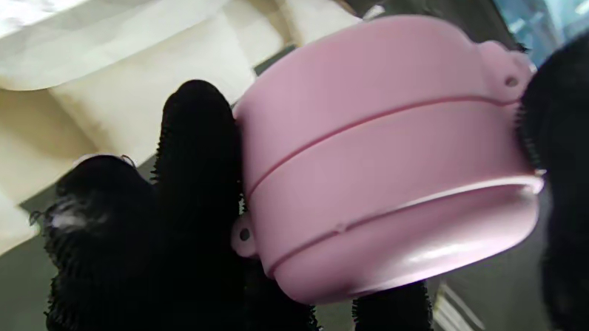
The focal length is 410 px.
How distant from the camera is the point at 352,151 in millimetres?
89

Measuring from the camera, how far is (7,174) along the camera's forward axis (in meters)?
0.474

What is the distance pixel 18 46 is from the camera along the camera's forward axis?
0.503 m

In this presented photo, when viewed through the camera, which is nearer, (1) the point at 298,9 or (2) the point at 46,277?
(2) the point at 46,277

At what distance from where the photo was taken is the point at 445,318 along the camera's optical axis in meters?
0.765

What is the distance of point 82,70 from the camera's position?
554 millimetres

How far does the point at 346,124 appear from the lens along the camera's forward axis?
0.296 ft

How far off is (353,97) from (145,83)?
0.583 m

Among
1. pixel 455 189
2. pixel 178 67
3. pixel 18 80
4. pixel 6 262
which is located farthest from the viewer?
pixel 178 67

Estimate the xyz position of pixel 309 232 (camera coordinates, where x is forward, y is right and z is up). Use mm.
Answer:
(88, 3, -15)

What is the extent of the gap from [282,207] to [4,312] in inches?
19.18

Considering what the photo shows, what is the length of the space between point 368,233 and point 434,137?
2.5 cm

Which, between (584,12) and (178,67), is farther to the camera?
(584,12)

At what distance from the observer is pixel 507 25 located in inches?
47.82

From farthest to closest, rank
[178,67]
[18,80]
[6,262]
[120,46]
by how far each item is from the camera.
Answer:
[178,67]
[120,46]
[18,80]
[6,262]

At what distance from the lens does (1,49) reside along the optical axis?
489 millimetres

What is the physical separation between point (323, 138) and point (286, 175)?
12mm

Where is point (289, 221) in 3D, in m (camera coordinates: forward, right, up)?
(0.091, -0.001, -0.013)

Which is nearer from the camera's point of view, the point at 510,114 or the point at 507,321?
the point at 510,114

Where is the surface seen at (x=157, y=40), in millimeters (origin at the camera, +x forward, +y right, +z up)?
(625, -214, 195)

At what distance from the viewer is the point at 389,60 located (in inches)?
3.66

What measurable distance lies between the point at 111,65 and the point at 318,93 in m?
0.579

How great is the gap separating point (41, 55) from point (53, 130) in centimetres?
10.0
